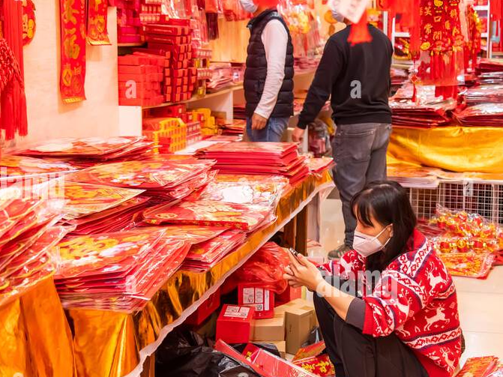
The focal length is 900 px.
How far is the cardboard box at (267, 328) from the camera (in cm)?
394.1
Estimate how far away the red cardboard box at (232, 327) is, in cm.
375.6
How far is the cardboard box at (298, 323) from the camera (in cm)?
407.8
